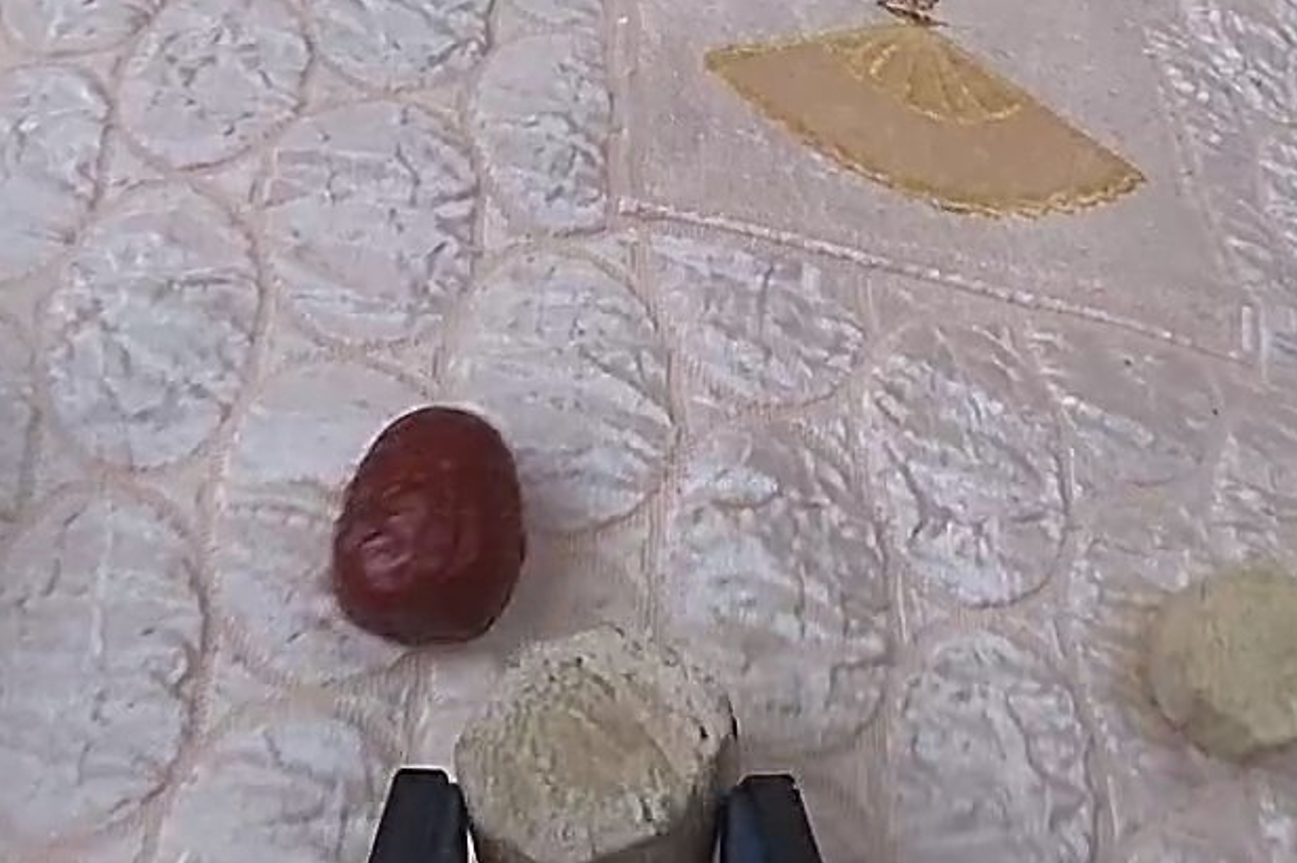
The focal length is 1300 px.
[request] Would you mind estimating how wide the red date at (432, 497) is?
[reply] 2.1 centimeters.
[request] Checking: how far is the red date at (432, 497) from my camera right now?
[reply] 14.1 centimeters.
